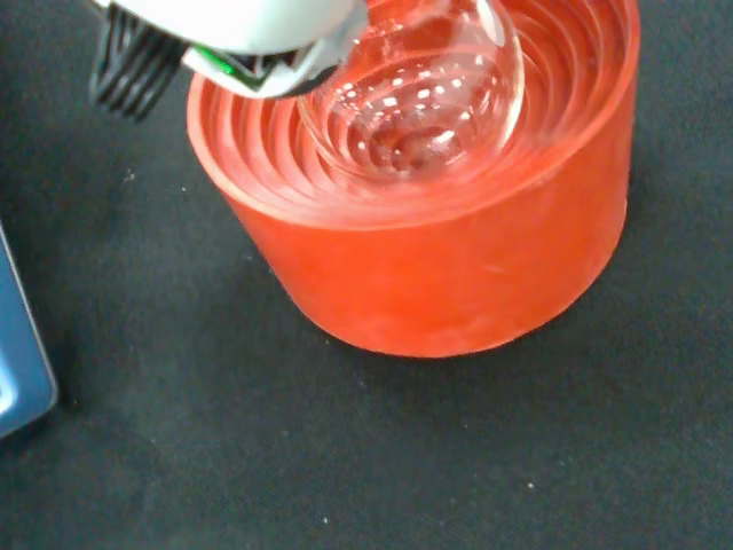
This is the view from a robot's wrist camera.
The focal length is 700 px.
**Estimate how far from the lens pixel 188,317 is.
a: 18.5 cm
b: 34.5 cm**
a

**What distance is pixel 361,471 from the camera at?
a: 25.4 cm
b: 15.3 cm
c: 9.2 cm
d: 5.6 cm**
b

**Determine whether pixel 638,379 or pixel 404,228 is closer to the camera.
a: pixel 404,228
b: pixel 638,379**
a

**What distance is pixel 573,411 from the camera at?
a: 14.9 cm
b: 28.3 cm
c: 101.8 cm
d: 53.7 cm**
a

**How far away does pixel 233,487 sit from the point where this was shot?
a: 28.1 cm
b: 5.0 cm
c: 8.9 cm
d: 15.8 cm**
d

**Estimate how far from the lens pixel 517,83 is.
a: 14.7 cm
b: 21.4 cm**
a

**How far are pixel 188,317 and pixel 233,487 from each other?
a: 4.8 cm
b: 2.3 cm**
a

